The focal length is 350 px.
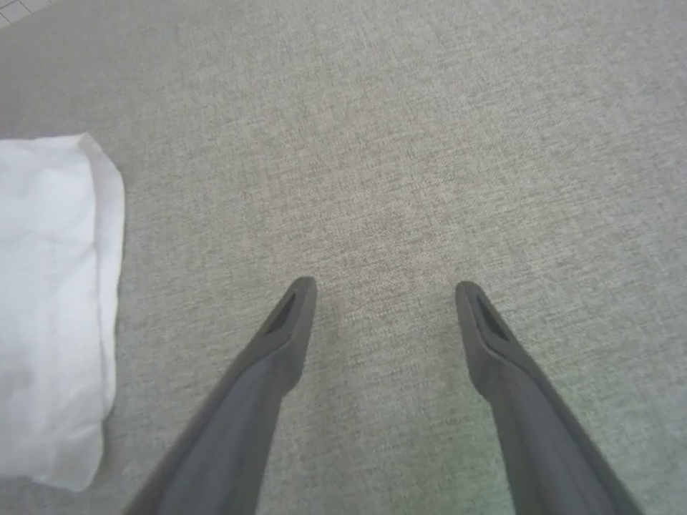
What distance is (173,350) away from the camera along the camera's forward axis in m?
0.127

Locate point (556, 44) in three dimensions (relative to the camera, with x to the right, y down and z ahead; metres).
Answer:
(0.088, -0.088, 0.137)

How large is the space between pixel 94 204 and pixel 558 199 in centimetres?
17.2

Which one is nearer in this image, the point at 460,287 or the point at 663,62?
the point at 460,287

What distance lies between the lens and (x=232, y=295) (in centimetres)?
12.9

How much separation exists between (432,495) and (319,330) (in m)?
0.057

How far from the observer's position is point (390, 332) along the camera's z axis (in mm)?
110

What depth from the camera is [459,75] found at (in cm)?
13.8

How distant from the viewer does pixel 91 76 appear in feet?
0.618

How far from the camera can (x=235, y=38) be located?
0.177 metres

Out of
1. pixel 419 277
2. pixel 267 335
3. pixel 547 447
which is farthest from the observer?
pixel 419 277

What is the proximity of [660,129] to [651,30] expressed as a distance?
53 millimetres

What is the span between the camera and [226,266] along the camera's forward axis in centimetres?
13.3

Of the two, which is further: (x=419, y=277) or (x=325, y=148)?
(x=325, y=148)

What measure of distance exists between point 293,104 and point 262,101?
15 millimetres

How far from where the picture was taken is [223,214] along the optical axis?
0.142m

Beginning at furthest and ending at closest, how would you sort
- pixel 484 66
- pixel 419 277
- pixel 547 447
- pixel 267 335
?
pixel 484 66 → pixel 419 277 → pixel 267 335 → pixel 547 447

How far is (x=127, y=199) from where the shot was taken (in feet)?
0.510

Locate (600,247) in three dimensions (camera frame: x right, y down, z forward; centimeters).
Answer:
(8.3, -0.3, 10.6)

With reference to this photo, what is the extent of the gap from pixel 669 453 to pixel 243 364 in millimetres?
112

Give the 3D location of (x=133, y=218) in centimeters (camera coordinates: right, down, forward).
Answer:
(-8.6, -1.6, 15.1)

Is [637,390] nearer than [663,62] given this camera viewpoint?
Yes

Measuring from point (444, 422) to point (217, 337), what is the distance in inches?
3.09
